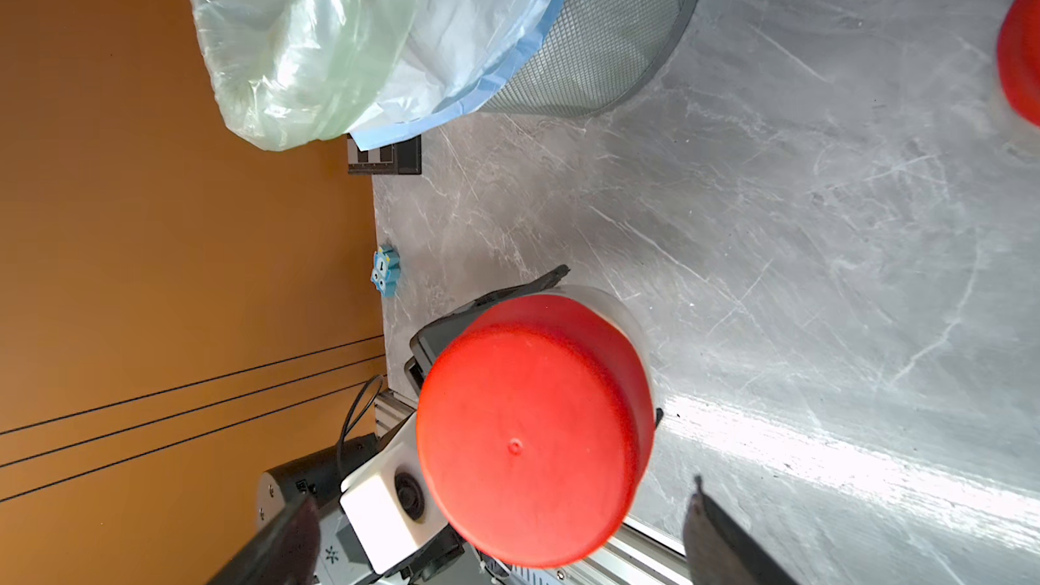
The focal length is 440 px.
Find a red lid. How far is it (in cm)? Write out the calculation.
Position in the image: (534, 426)
Edge pixels: (425, 385), (643, 471)
Size in pixels = sqrt((643 - 425)^2 + (471 - 385)^2) = 234 px
Physical size: about 6.2 cm
Distance = focal length * physical size / size in pixels = 440 * 6.2 / 234 = 11.7 cm
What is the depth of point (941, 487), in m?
0.259
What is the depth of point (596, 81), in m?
0.326
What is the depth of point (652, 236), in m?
0.376
